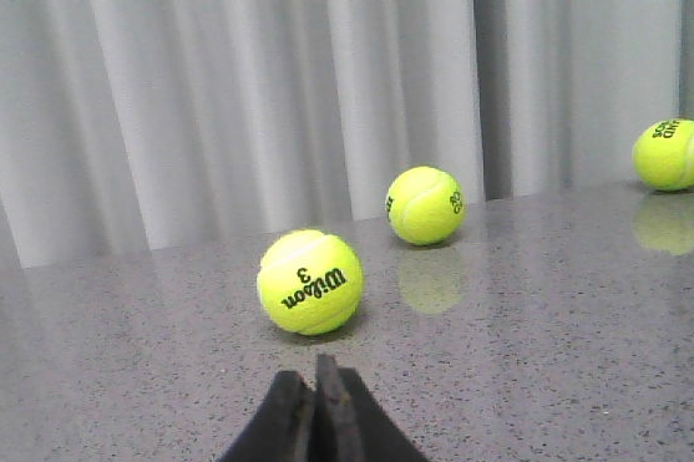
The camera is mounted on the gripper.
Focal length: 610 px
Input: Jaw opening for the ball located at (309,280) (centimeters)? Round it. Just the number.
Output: 6
